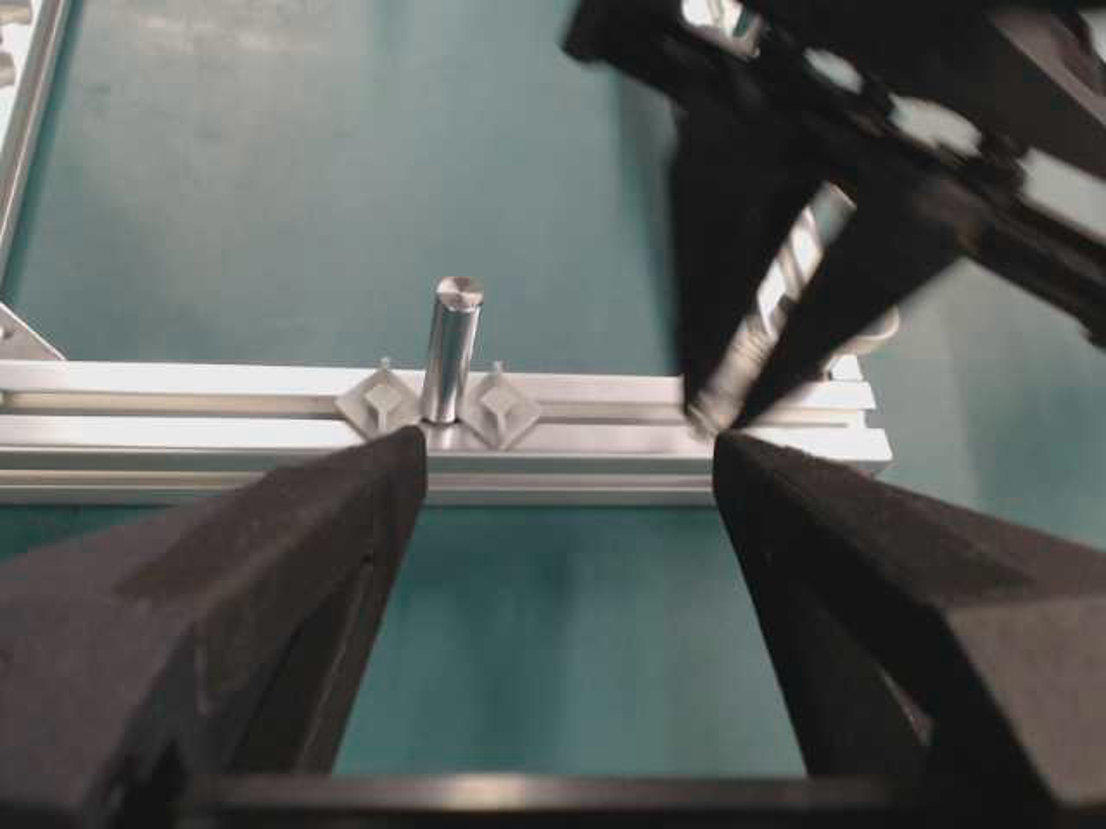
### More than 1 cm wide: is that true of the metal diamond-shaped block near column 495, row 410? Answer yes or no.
Yes

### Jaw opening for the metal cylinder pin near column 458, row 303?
1.2 cm

